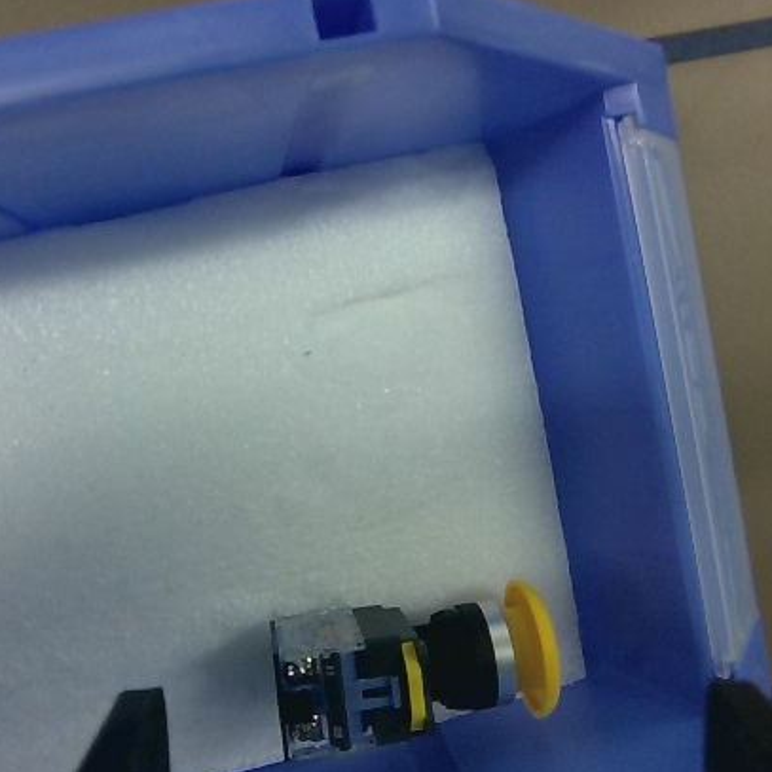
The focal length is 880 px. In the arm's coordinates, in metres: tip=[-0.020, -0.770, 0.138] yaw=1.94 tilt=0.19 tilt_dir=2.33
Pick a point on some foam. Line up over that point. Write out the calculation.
Foam: at (54, 461)
Going straight down, the gripper lands at: (340, 567)
Gap right in the picture ≈ -0.082 m
Gap up in the picture ≈ 0.036 m
Picture right, in the arm's axes = (cos(yaw), sin(yaw)) = (cos(1.94), sin(1.94)) = (-0.361, 0.933)
Picture up, in the arm's axes = (-sin(yaw), cos(yaw)) = (-0.933, -0.361)
Move = gap right * picture right + gap up * picture up = -0.082 * (-0.361, 0.933) + 0.036 * (-0.933, -0.361) = (-0.004, -0.090) m
New position = tip + move = (-0.020, -0.770) + (-0.004, -0.090) = (-0.024, -0.860) m
Distance to move = sqrt((-0.004)^2 + (-0.090)^2) = 0.090 m
Already lined up (within 0.02 m)? 0.090 >= 0.02, so no
